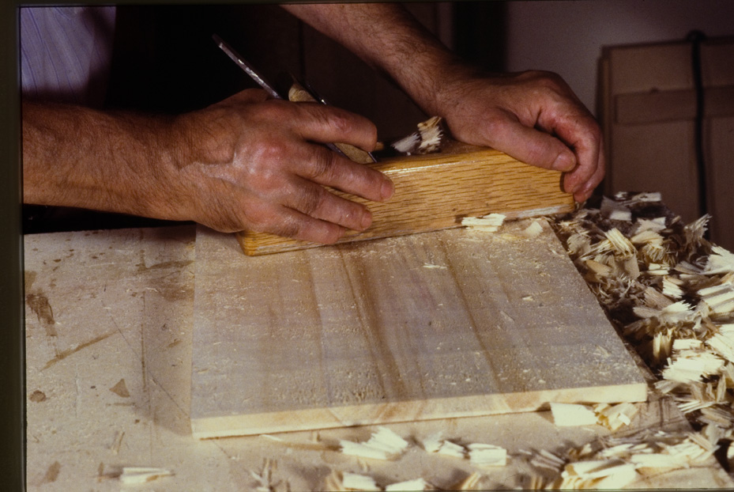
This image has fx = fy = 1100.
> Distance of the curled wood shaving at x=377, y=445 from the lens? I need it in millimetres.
About 626 millimetres from the camera.
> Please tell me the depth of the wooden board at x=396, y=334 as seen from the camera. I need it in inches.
Somewhere near 27.5 inches.
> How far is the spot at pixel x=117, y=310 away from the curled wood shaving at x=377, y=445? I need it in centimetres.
My estimate is 22.8 centimetres.
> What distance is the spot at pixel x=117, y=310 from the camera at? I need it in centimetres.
It's about 75.2 centimetres away.
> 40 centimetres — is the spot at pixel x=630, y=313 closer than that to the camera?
Nope.
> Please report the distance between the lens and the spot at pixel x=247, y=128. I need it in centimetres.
Estimated at 76.5 centimetres.
